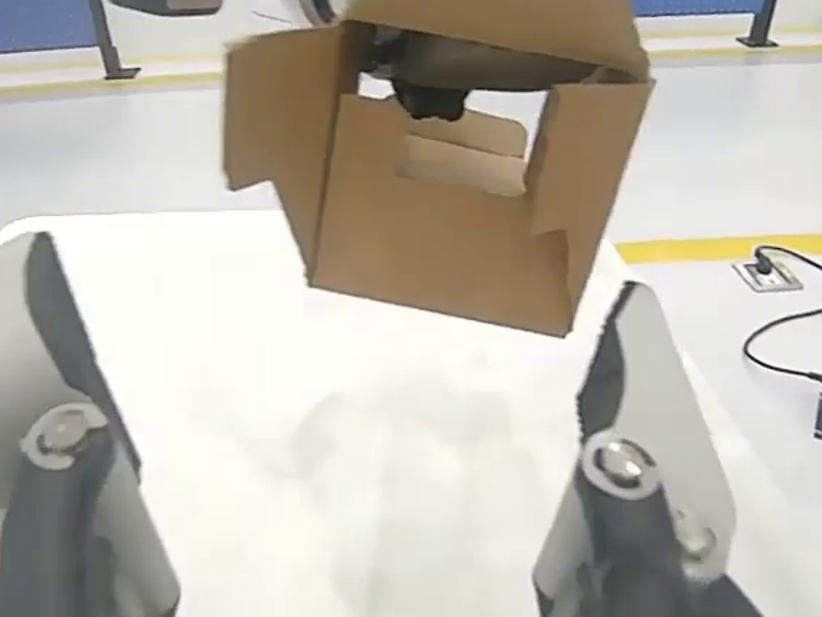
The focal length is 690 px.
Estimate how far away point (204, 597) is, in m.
0.355
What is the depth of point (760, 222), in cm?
183.4
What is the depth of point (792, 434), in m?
1.223
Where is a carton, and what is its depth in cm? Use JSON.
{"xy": [452, 193], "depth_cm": 19.4}
